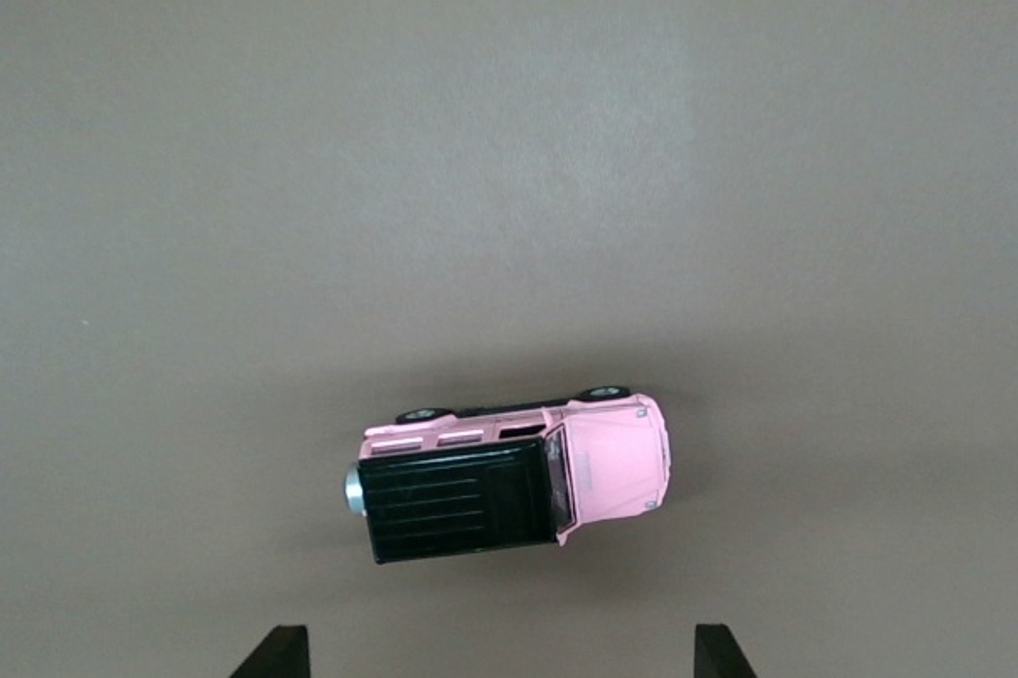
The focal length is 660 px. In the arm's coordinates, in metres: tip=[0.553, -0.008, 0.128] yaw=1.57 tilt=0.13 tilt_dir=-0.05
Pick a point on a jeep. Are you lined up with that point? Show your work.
Jeep: at (514, 478)
Where the gripper would land: (519, 500)
Offset right in the picture ≈ -0.001 m
Offset up in the picture ≈ 0.009 m
Picture right, in the arm's axes = (cos(yaw), sin(yaw)) = (cos(1.57), sin(1.57)) = (0.001, 1.000)
Picture up, in the arm's axes = (-sin(yaw), cos(yaw)) = (-1.000, 0.001)
Move = offset right × picture right + offset up × picture up = -0.001 × (0.001, 1.000) + 0.009 × (-1.000, 0.001) = (-0.009, -0.001) m
New position = tip + move = (0.553, -0.008) + (-0.009, -0.001) = (0.544, -0.009) m
Length of the move = √((-0.009)² + (-0.001)²) = 0.009 m
Lined up (within 0.02 m)? 0.009 < 0.02, so yes
